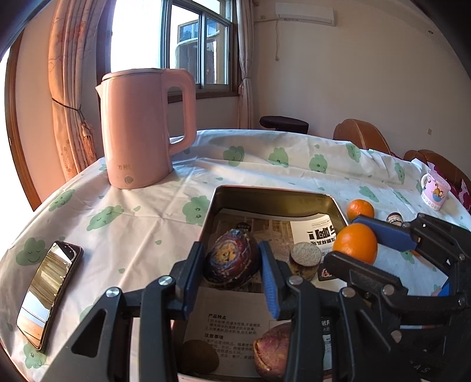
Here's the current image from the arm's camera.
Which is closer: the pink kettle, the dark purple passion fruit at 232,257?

the dark purple passion fruit

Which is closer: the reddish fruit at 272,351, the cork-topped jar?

the reddish fruit

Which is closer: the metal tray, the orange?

the orange

